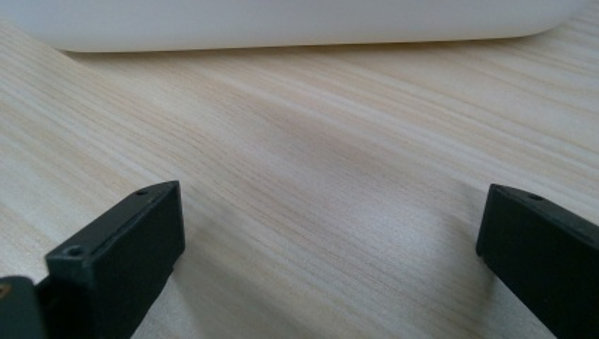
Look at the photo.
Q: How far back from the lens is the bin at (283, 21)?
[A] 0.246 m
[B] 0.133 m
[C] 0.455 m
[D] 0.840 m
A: B
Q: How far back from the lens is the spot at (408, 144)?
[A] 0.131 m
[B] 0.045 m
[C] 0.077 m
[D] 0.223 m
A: A
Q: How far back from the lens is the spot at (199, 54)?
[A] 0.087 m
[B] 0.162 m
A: B
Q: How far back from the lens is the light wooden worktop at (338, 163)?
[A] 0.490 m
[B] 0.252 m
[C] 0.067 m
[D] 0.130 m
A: D
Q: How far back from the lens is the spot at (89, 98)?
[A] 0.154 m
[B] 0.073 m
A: A
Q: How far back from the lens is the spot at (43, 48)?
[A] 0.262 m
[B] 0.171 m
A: B
